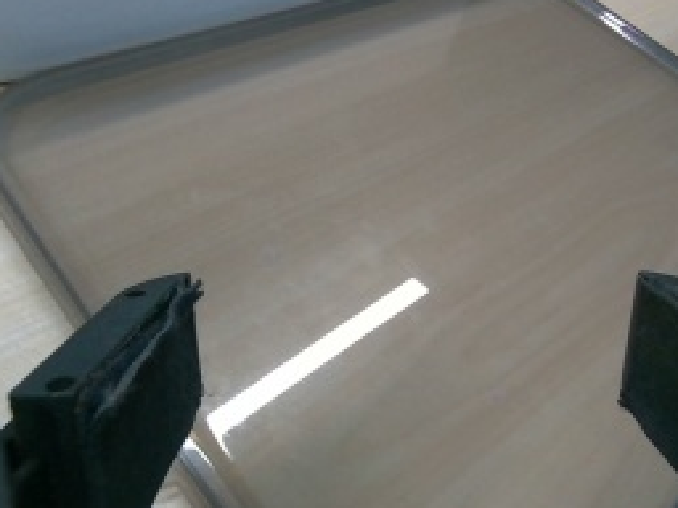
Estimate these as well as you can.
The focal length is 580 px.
Where in the image do you see the lid, and how far from the camera (in millimeters)?
=> (430, 168), 223 mm
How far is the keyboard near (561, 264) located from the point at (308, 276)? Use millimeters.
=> not in the image
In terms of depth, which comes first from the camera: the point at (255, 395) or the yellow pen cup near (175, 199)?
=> not found
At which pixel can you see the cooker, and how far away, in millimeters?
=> cooker not visible
which is nearer, the point at (419, 99) or the point at (78, 162)
=> the point at (78, 162)
